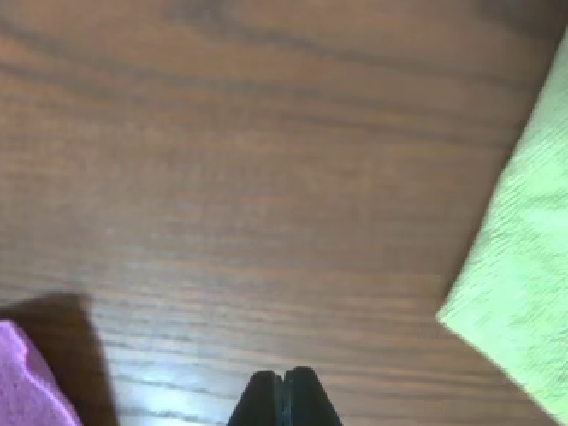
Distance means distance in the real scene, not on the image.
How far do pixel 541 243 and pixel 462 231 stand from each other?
0.034 m

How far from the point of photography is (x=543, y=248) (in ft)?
0.739

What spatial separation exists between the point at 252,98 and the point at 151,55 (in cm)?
5.1

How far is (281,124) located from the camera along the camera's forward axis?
0.829 ft

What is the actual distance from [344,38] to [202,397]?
178 millimetres

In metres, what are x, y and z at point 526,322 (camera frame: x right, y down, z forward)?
(0.098, 0.044, 0.227)

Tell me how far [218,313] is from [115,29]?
141 millimetres

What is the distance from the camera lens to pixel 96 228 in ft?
0.854

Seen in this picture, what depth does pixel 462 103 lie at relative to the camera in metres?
0.246

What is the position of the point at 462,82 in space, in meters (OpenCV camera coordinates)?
(0.079, -0.058, 0.246)

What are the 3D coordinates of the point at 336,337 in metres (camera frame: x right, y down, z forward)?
(0.024, 0.057, 0.254)

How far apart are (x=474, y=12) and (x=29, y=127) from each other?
211 mm

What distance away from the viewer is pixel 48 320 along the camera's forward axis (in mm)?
264

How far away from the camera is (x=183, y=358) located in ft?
0.853

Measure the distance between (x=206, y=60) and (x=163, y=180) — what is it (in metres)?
0.059

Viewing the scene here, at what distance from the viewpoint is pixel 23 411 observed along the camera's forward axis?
0.267m

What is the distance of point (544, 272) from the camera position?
0.740 ft

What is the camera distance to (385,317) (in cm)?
25.2
